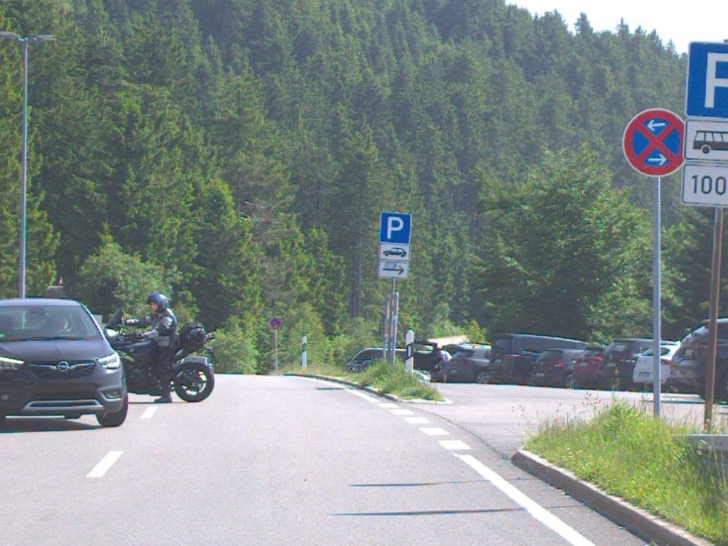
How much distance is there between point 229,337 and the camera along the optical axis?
40.7 m

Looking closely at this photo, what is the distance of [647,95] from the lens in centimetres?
2298

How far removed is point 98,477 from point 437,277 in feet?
91.8

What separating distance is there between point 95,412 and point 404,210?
19.1 m

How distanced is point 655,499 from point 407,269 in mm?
32523

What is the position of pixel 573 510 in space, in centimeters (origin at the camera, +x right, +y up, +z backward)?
(153, -172, -1921)

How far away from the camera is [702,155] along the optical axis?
23.0m

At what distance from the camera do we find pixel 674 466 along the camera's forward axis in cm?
1920

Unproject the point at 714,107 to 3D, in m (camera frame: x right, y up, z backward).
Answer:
(2.69, 1.26, -20.23)

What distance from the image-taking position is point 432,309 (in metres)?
44.9

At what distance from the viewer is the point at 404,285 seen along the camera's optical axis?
166 ft

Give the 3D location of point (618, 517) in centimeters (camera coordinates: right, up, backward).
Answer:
(181, -173, -1871)

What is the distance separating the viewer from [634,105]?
912 inches

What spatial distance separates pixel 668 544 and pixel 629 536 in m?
0.73

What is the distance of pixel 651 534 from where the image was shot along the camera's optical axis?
1719cm

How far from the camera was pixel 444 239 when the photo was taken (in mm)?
50614
